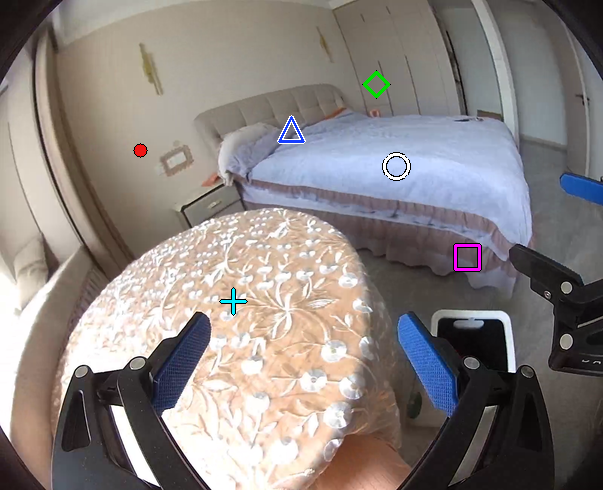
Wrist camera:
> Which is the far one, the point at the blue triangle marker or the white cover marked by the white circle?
The point at the blue triangle marker
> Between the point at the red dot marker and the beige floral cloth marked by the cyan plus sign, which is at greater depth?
The point at the red dot marker
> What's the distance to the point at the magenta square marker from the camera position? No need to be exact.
72 centimetres
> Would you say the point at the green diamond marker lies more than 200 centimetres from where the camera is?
Yes
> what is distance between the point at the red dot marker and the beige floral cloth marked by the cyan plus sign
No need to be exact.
187 centimetres
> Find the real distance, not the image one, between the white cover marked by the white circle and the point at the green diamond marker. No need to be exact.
297 centimetres
